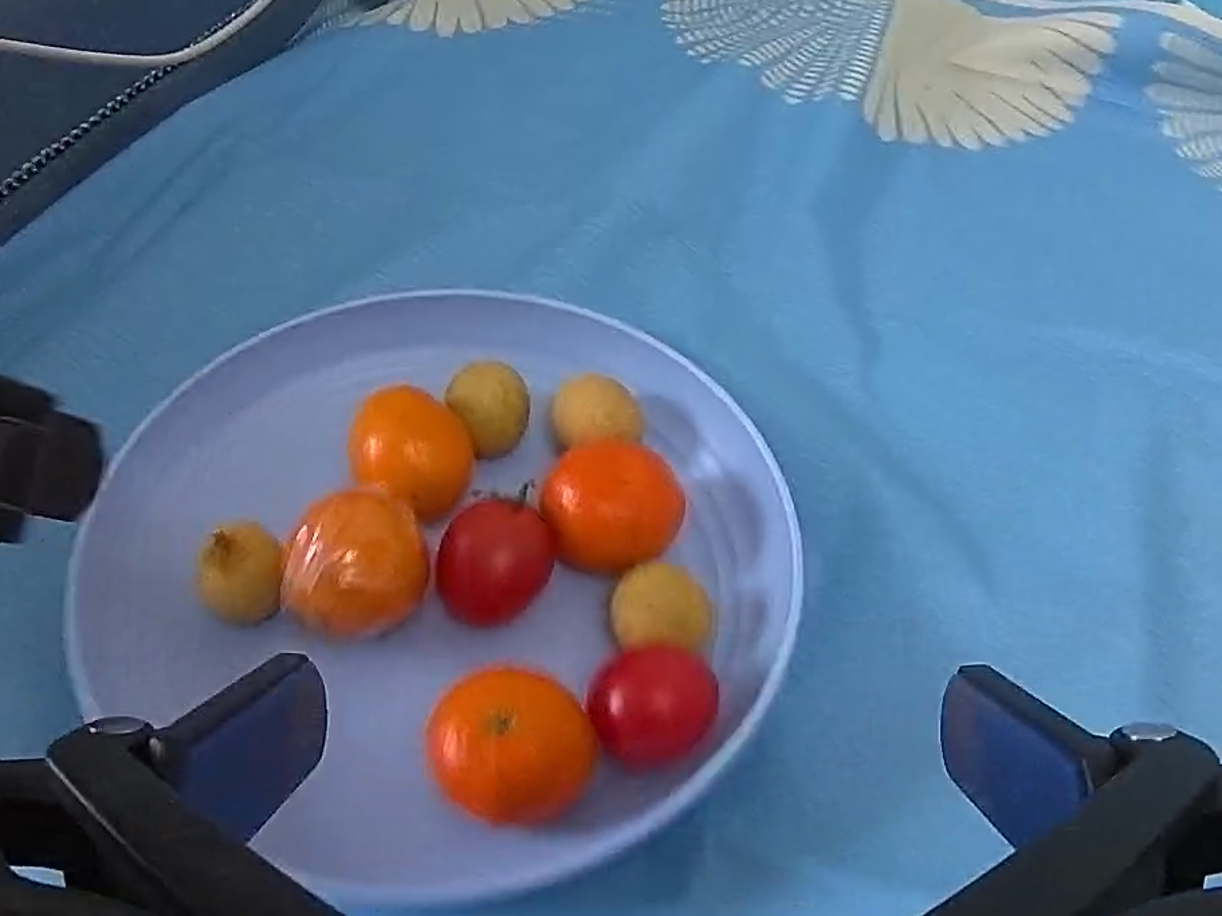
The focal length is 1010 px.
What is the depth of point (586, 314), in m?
0.311
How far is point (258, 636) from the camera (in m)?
0.249
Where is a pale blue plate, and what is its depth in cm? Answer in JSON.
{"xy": [254, 439], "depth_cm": 28.8}
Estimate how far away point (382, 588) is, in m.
0.239
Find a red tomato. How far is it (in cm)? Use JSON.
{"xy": [656, 699], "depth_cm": 22.0}
